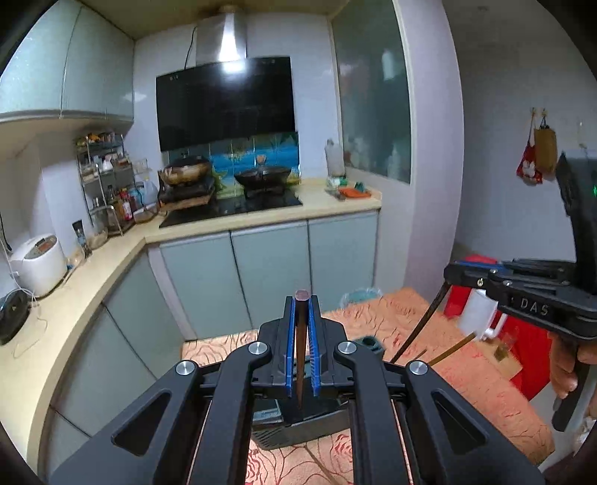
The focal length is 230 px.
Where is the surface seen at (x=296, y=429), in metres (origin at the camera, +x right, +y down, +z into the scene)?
(-0.003, 0.242, 0.236)

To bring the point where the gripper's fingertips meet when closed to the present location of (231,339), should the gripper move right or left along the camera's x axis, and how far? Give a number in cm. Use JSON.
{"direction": "left", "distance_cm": 16.1}

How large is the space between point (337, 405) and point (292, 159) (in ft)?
4.772

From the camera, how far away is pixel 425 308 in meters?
0.543

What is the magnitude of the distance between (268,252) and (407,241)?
64.6 centimetres

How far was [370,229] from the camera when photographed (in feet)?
3.817

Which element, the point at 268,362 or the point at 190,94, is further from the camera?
the point at 190,94

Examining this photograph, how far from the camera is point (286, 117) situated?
123.5 centimetres

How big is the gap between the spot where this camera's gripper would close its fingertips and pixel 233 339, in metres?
0.450

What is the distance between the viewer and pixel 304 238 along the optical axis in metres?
1.108

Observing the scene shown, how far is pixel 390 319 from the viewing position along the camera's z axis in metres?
0.529

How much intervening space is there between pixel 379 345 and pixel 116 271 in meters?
0.860

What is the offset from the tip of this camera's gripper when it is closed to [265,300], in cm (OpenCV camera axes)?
(-17.4, 25.3, 108.7)

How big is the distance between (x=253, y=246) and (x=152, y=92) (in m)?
1.272

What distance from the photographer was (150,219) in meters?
1.144

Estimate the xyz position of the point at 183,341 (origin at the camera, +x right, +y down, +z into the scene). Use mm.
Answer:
(-698, 573, 1199)

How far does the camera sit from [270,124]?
4.049ft

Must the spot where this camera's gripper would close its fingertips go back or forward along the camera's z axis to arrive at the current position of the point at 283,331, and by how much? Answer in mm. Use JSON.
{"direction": "back", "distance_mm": 39}

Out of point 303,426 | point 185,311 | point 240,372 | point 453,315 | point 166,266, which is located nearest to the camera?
point 240,372

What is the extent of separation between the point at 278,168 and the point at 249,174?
0.163 m

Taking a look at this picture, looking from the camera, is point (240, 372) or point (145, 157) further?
point (145, 157)

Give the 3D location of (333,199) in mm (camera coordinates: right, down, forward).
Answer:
(184, -254, 1185)

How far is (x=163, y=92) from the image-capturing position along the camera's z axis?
97.3cm

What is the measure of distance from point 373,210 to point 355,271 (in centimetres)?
36.1

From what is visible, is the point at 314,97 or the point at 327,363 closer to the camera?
the point at 327,363

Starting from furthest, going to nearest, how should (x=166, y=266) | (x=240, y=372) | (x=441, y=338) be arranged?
1. (x=166, y=266)
2. (x=441, y=338)
3. (x=240, y=372)

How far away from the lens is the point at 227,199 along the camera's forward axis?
1.287m
